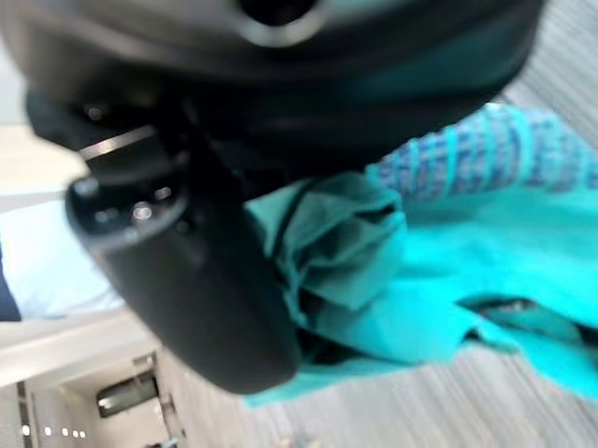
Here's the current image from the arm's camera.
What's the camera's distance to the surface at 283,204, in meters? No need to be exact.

0.12

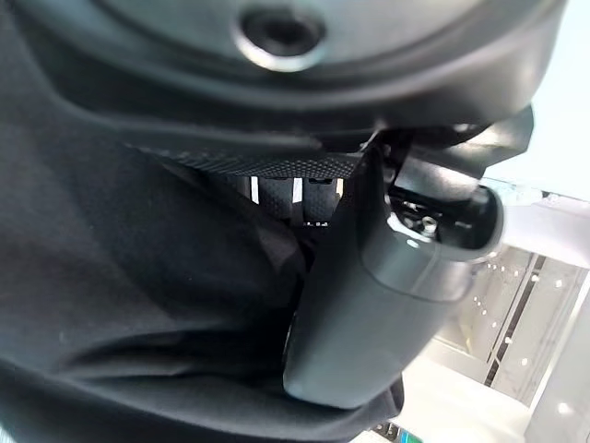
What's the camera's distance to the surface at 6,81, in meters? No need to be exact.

0.07

